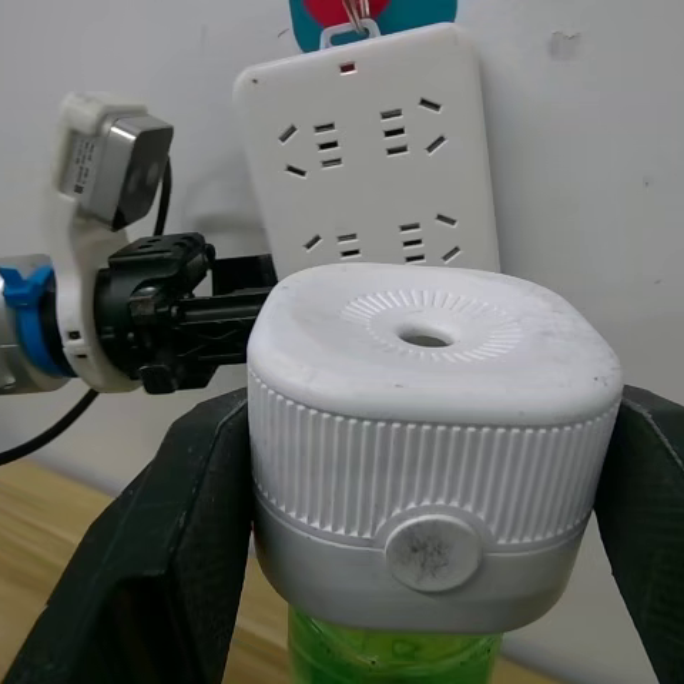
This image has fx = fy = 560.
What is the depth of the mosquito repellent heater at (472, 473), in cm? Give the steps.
Real size ~ 5.0 cm
Opposite edges: (252, 473), (600, 473)
Size in pixels = 600 - 252 = 348 px
Depth = focal length * real size / size in pixels = 560 * 5.0 / 348 = 8.0 cm
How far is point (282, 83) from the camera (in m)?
0.216
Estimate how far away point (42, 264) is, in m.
0.223
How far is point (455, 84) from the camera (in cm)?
19.0
